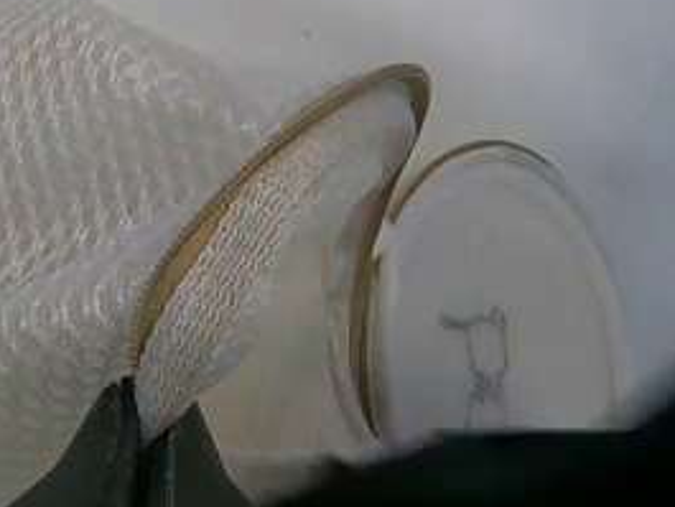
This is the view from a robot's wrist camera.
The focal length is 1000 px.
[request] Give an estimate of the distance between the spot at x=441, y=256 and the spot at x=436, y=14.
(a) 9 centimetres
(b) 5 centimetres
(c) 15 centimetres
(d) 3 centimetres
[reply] (a) 9 centimetres
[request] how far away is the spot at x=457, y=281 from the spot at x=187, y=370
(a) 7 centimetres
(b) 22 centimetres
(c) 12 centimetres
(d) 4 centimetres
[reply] (b) 22 centimetres
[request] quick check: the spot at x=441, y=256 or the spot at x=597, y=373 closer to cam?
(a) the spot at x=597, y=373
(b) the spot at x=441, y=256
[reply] (b) the spot at x=441, y=256
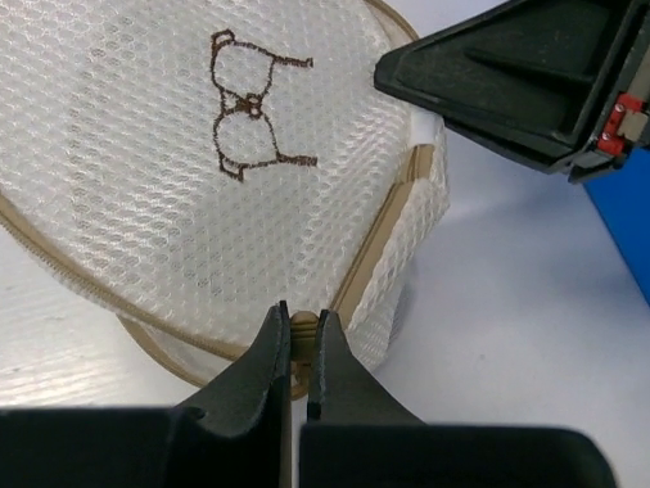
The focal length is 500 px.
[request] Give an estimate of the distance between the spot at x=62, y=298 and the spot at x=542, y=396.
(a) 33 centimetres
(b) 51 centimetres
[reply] (a) 33 centimetres
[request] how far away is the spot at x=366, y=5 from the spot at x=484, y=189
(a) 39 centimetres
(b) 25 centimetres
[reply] (b) 25 centimetres
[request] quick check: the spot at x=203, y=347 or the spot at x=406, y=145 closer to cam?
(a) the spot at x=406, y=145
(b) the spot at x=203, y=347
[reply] (b) the spot at x=203, y=347
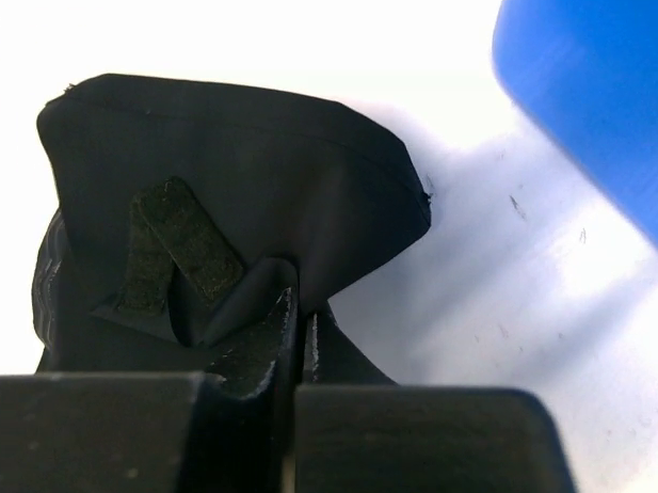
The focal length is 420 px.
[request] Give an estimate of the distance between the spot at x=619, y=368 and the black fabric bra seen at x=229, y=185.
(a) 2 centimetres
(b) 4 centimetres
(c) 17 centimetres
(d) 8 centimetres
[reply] (c) 17 centimetres
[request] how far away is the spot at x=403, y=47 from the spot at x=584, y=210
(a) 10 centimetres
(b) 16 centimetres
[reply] (a) 10 centimetres
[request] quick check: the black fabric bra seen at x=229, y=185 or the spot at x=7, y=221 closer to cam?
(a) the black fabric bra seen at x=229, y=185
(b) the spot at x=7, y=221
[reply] (a) the black fabric bra seen at x=229, y=185
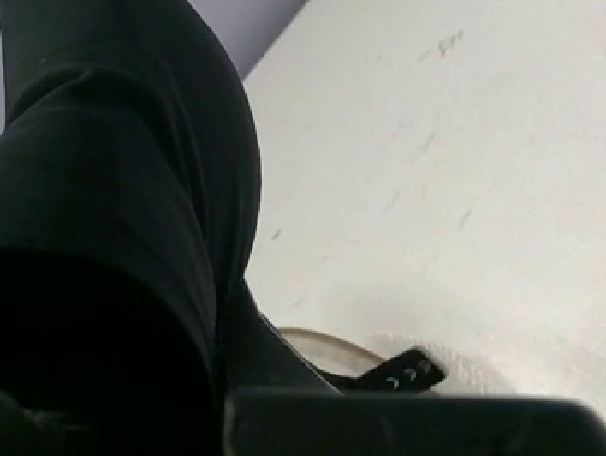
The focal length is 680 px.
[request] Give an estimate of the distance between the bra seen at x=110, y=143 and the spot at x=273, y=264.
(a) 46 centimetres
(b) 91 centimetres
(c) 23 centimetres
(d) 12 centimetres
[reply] (a) 46 centimetres
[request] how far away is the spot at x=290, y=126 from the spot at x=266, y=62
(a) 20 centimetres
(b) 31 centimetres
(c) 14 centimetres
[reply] (c) 14 centimetres
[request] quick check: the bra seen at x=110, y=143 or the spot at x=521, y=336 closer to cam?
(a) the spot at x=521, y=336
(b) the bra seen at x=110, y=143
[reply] (b) the bra seen at x=110, y=143
